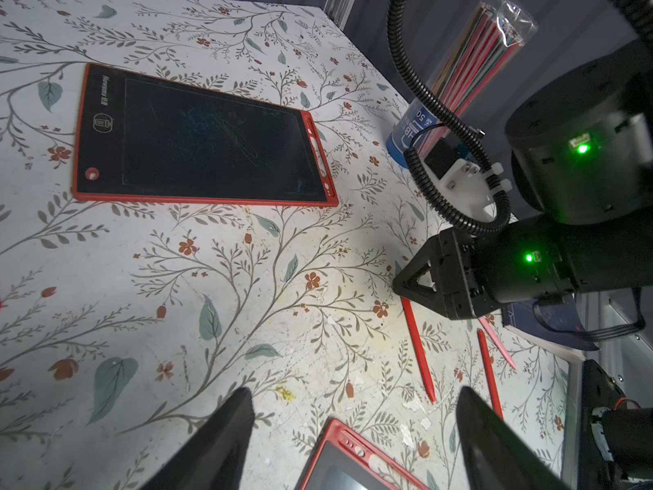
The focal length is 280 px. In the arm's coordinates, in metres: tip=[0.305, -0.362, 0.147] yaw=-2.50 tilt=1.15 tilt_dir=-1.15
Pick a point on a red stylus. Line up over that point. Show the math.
Red stylus: pixel (406, 303)
Spot straight below the gripper: (271, 428)
Error right in the image ~ 0.124 m
Error up in the image ~ 0.109 m
Image right, in the arm's axes = (cos(yaw), sin(yaw)) = (cos(-2.50), sin(-2.50)) = (-0.801, -0.598)
Image up, in the arm's axes = (-sin(yaw), cos(yaw)) = (0.598, -0.801)
Move = error right * image right + error up * image up = 0.124 * (-0.801, -0.598) + 0.109 * (0.598, -0.801) = (-0.034, -0.161) m
Target = tip + move = (0.305, -0.362) + (-0.034, -0.161) = (0.271, -0.523) m
Length of the move = sqrt((-0.034)**2 + (-0.161)**2) = 0.165 m
Lined up already (within 0.02 m)? 0.165 >= 0.02, so no
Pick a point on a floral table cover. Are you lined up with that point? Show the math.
Floral table cover: pixel (163, 305)
Spot straight below the gripper: (271, 428)
Error right in the image ~ -0.088 m
Error up in the image ~ 0.066 m
Image right, in the arm's axes = (cos(yaw), sin(yaw)) = (cos(-2.50), sin(-2.50)) = (-0.801, -0.598)
Image up, in the arm's axes = (-sin(yaw), cos(yaw)) = (0.598, -0.801)
Move = error right * image right + error up * image up = -0.088 * (-0.801, -0.598) + 0.066 * (0.598, -0.801) = (0.110, 0.000) m
Target = tip + move = (0.305, -0.362) + (0.110, 0.000) = (0.415, -0.362) m
Length of the move = sqrt(0.110**2 + 0.000**2) = 0.110 m
Lined up (within 0.02 m)? 0.110 >= 0.02, so no
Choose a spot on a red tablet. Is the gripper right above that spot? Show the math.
Red tablet: pixel (172, 141)
Spot straight below the gripper: (271, 428)
Error right in the image ~ -0.130 m
Error up in the image ~ 0.204 m
Image right, in the arm's axes = (cos(yaw), sin(yaw)) = (cos(-2.50), sin(-2.50)) = (-0.801, -0.598)
Image up, in the arm's axes = (-sin(yaw), cos(yaw)) = (0.598, -0.801)
Move = error right * image right + error up * image up = -0.130 * (-0.801, -0.598) + 0.204 * (0.598, -0.801) = (0.226, -0.086) m
Target = tip + move = (0.305, -0.362) + (0.226, -0.086) = (0.531, -0.448) m
Length of the move = sqrt(0.226**2 + (-0.086)**2) = 0.242 m
Lined up (within 0.02 m)? 0.242 >= 0.02, so no
